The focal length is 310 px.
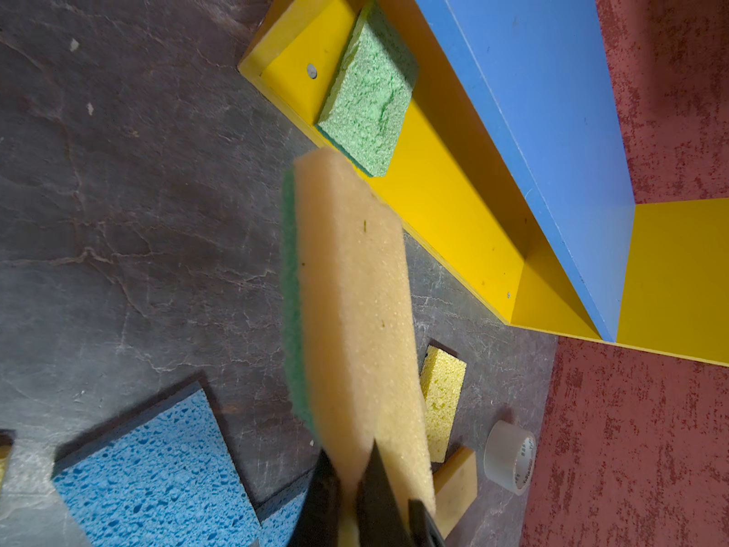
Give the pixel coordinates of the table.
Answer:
[56, 189]

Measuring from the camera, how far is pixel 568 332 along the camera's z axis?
0.462m

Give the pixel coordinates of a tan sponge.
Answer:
(354, 293)

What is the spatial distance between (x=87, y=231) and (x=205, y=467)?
152mm

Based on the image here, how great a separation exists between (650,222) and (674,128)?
0.177 m

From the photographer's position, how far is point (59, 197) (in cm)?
15.2

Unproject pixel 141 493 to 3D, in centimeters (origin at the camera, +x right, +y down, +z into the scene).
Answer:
(-13.0, 12.0, 17.2)

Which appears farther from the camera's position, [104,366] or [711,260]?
[711,260]

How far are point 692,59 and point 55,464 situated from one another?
735mm

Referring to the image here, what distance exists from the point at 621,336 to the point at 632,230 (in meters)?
0.149

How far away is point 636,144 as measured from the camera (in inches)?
21.93

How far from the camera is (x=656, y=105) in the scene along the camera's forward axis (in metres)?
0.487

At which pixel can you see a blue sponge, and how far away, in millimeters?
[156,468], 177 millimeters

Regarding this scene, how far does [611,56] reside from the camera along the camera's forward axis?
446 millimetres

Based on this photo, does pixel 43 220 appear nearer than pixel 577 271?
Yes

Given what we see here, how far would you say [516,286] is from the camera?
20.79 inches

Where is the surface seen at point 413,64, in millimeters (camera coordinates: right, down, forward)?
(44, -182, 288)

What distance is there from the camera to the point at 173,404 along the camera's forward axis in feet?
0.601

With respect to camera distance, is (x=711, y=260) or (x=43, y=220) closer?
(x=43, y=220)

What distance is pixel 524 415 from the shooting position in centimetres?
62.3
